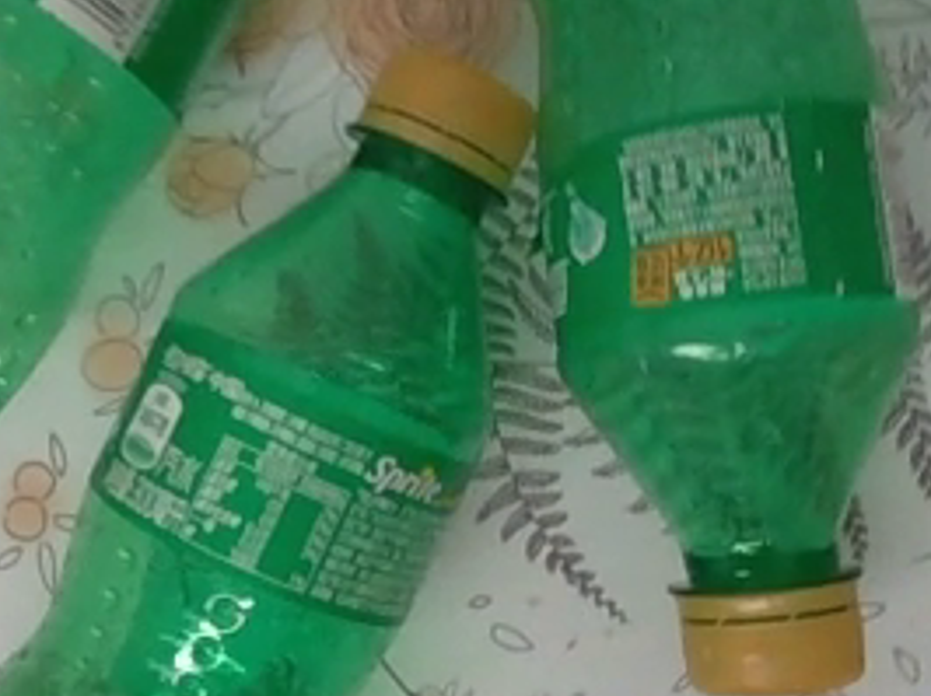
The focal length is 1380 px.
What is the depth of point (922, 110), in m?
0.267
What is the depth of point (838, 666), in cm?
22.2
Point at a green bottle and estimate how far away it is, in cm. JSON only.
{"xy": [740, 330], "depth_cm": 21.2}
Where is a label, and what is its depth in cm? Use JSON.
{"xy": [327, 512], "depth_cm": 21.9}
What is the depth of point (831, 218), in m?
0.213
